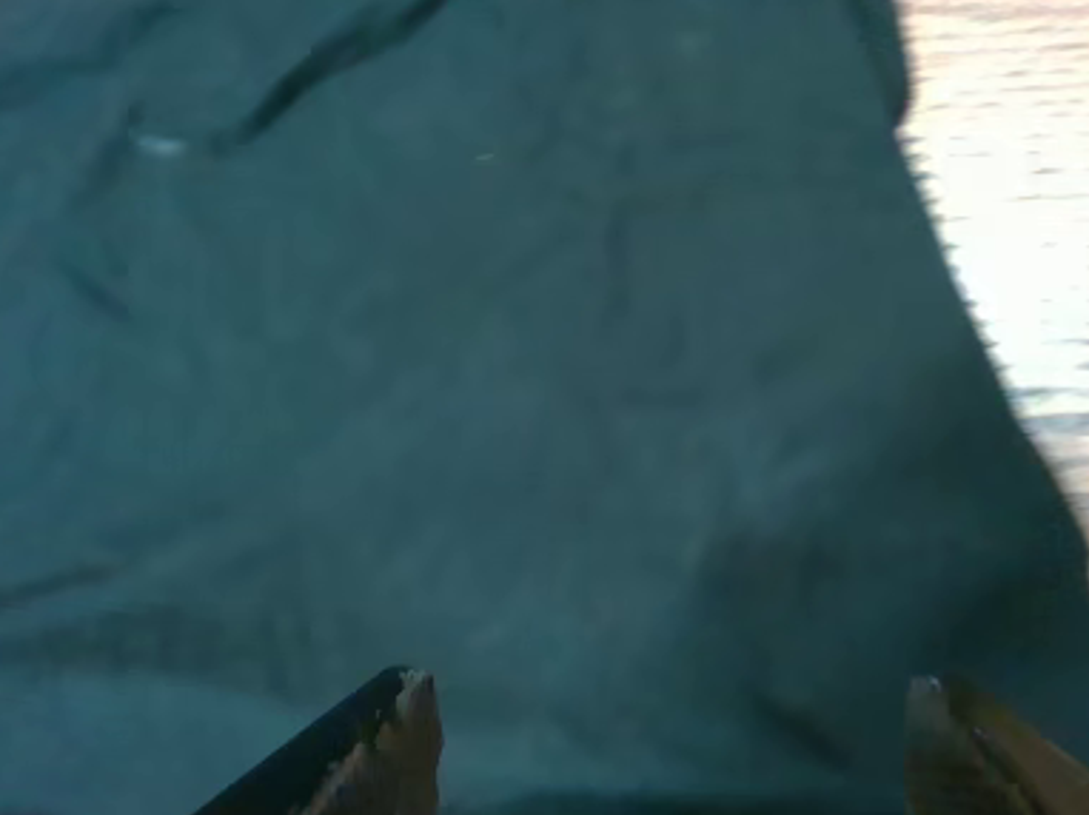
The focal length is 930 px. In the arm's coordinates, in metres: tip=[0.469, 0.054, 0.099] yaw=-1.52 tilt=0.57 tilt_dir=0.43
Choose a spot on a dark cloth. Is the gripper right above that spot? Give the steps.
Dark cloth: pixel (394, 326)
Going straight down, the gripper lands at: (783, 593)
Gap right in the picture: about -0.095 m
Gap up in the picture: about 0.061 m
Picture right, in the arm's axes = (cos(yaw), sin(yaw)) = (cos(-1.52), sin(-1.52)) = (0.051, -0.999)
Picture up, in the arm's axes = (-sin(yaw), cos(yaw)) = (0.999, 0.051)
Move = gap right * picture right + gap up * picture up = -0.095 * (0.051, -0.999) + 0.061 * (0.999, 0.051) = (0.056, 0.098) m
New position = tip + move = (0.469, 0.054) + (0.056, 0.098) = (0.525, 0.152) m
Length of the move = sqrt(0.056^2 + 0.098^2) = 0.113 m
Lined up (within 0.02 m)? 0.113 >= 0.02, so no
